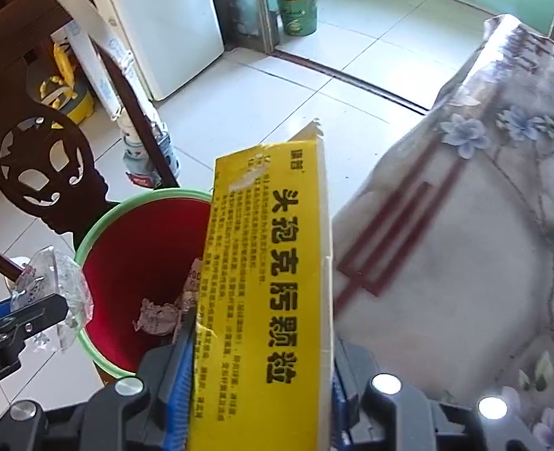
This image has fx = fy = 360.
the surface at (x=477, y=189) depth from viewpoint	312mm
the surface at (x=292, y=36) behind the surface at (x=494, y=110) (depth)	1438mm
the surface at (x=503, y=41) distance from viewpoint	444mm
farther from lens, the surface at (x=159, y=60) or the surface at (x=213, y=304)	the surface at (x=159, y=60)
the surface at (x=38, y=222) camera range	1319mm
